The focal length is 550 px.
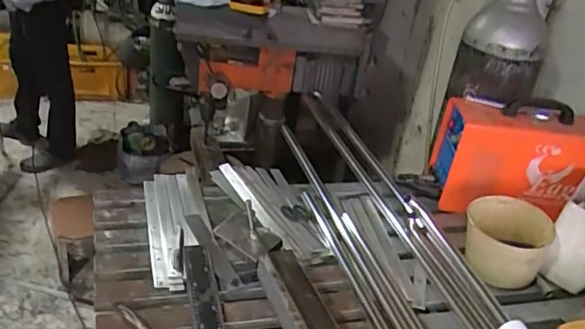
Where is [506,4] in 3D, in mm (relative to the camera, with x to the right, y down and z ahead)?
(475, -354, 1253)

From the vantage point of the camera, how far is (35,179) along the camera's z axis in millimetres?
2656

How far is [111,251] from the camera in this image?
1041 mm

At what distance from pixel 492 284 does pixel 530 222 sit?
146 millimetres

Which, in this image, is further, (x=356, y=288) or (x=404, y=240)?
(x=404, y=240)

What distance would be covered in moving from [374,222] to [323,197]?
0.138 meters

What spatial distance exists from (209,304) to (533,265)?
0.589 metres

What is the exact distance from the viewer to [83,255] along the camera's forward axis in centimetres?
226.6

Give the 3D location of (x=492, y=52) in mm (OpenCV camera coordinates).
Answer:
(453, -253, 1274)

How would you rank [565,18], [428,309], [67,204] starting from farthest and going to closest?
[67,204], [565,18], [428,309]

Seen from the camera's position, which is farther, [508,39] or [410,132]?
[410,132]

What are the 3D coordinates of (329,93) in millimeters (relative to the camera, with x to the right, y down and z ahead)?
(112, -215, 1675)

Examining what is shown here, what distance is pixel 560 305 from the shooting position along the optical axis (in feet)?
3.489

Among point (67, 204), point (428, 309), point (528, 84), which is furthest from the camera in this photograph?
point (67, 204)

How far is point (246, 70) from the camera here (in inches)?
68.97

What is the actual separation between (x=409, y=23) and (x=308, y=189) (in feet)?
2.822

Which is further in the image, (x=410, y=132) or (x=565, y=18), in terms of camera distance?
(x=410, y=132)

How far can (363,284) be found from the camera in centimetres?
103.9

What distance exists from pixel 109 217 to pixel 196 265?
228 millimetres

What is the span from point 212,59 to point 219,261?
2.774ft

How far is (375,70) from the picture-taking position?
2269mm

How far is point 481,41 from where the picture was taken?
1273mm

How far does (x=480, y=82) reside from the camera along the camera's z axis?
1328 millimetres
